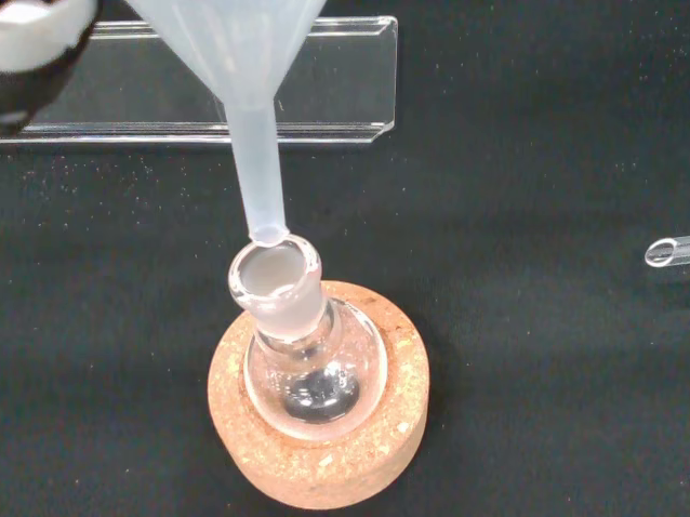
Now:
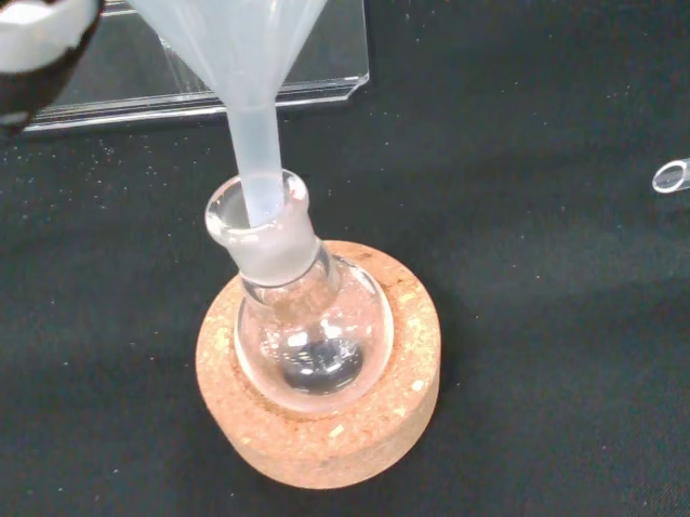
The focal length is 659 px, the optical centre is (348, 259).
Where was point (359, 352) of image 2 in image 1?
[355, 388]
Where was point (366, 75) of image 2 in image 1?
[391, 122]
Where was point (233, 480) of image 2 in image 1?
[230, 492]
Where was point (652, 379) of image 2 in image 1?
[621, 440]
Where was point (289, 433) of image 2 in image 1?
[283, 457]
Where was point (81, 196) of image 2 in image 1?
[119, 210]
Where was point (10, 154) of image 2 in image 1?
[57, 163]
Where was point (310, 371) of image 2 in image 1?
[308, 404]
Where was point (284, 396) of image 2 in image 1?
[283, 423]
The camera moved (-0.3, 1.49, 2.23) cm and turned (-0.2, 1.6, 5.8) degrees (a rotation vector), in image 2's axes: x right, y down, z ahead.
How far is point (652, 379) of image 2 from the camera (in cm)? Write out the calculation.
In image 1: (621, 440)
Lens distortion: small
Corrected for the turn = (621, 440) rotated by (0.2, -1.6, -5.8) degrees = (616, 408)
Shift in x = 616 - 652 = -36 px
Pixels from centre = 616 - 348 = 268 px
Depth = (focal length * move right - pixels from centre * move ahead) / shift = (659 * (-0.3) - 268 * 2.23) / (-36) = (-197.7 - 597.64) / (-36) = -795.34 / (-36) = 22.1 cm
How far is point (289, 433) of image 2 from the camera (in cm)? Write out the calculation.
In image 1: (283, 457)
Lens distortion: small
Corrected for the turn = (283, 457) rotated by (0.2, -1.6, -5.8) degrees = (285, 462)
Shift in y = 462 - 433 = 29 px
Pixels from centre = 462 - 259 = 203 px
Depth = (focal length * move down - pixels from centre * move ahead) / shift = (659 * 1.49 - 203 * 2.23) / 29 = (981.91 - 452.69) / 29 = 529.22 / 29 = 18.2 cm
